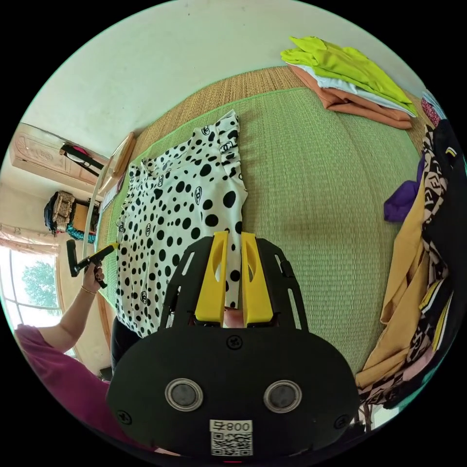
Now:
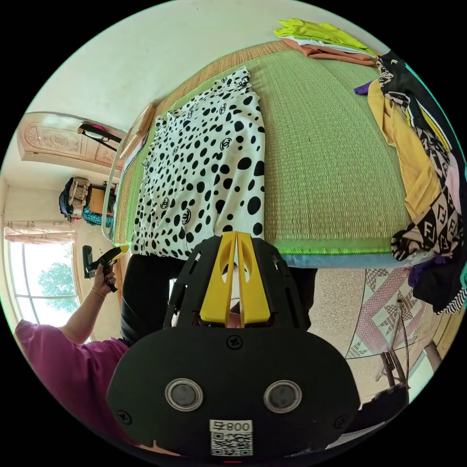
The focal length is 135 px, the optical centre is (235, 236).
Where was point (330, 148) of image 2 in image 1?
[316, 318]
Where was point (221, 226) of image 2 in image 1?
hidden
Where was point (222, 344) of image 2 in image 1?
on the gripper
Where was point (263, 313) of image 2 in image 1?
on the gripper
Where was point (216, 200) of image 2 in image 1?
hidden
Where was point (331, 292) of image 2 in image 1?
hidden
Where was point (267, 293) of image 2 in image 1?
on the gripper
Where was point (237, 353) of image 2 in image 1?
on the gripper
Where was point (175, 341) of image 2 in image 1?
on the gripper
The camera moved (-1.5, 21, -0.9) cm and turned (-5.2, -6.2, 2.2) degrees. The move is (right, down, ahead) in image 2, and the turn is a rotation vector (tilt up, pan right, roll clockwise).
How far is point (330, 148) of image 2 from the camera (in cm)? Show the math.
In image 1: (316, 318)
Lens distortion: too large to triangulate
Estimated depth ≈ 13.8 cm
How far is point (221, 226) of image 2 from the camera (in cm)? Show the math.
In image 1: hidden, so can't triangulate
Estimated depth ≈ 21.2 cm
